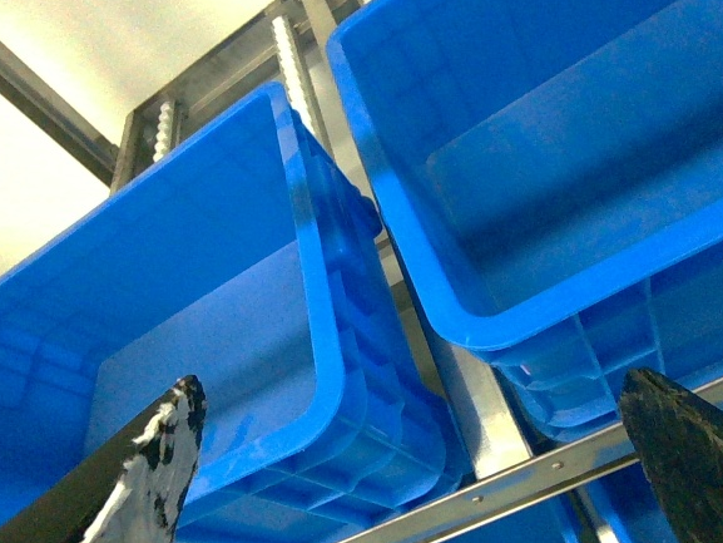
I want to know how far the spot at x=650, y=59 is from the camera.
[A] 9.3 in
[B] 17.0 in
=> [B]
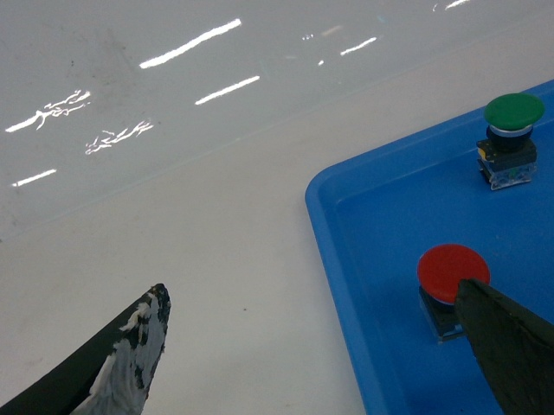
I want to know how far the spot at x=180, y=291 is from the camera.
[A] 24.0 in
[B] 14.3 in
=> [B]
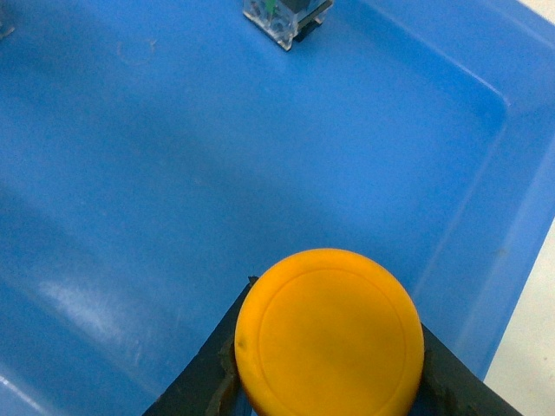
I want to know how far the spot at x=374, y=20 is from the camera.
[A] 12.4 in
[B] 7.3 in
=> [B]
